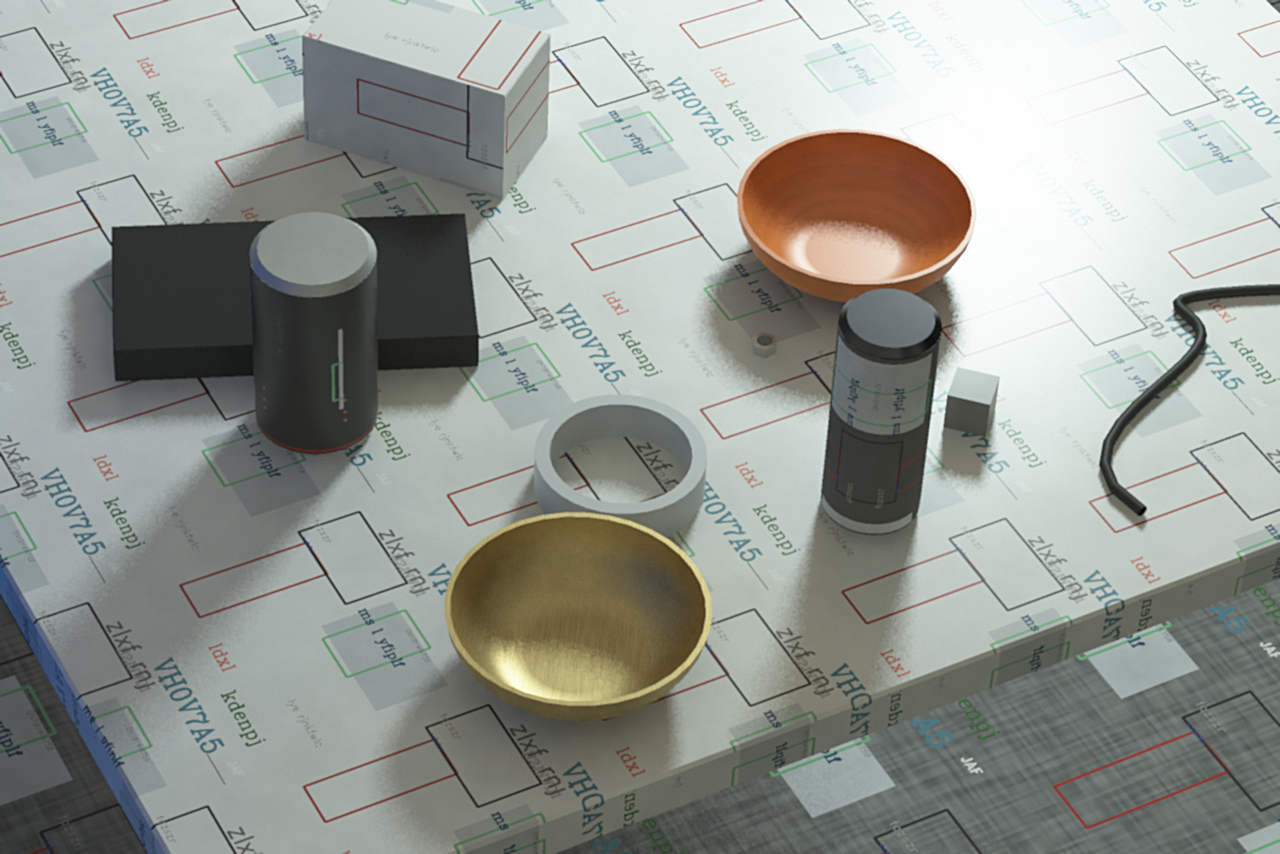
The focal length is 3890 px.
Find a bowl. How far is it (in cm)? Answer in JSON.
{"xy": [577, 615], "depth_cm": 200.3}
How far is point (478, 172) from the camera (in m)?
2.240
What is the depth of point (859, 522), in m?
2.050
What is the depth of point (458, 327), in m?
2.131
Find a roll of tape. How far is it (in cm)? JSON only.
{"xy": [630, 424], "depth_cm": 210.0}
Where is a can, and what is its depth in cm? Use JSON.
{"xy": [880, 411], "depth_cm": 199.4}
